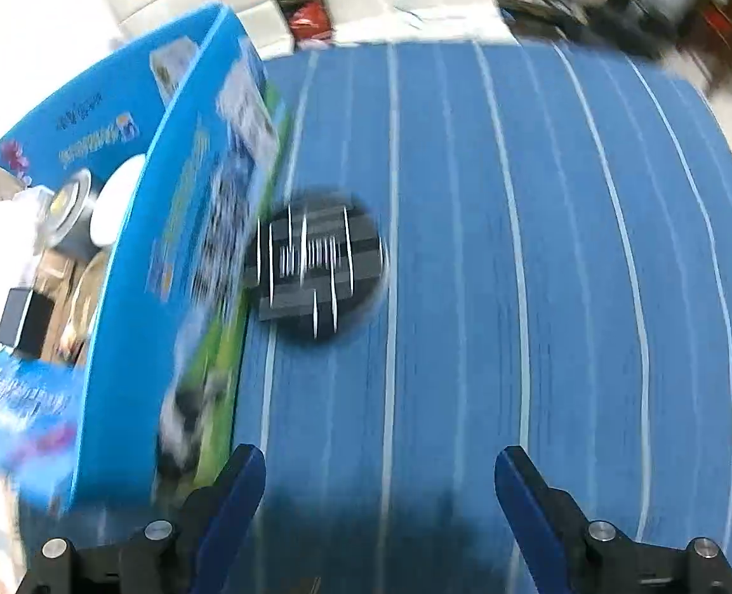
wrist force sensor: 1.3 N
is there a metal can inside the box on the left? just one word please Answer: yes
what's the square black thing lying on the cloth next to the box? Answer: it's round, not square
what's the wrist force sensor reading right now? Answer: 1.3 N
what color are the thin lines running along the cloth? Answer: white
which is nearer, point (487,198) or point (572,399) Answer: point (572,399)
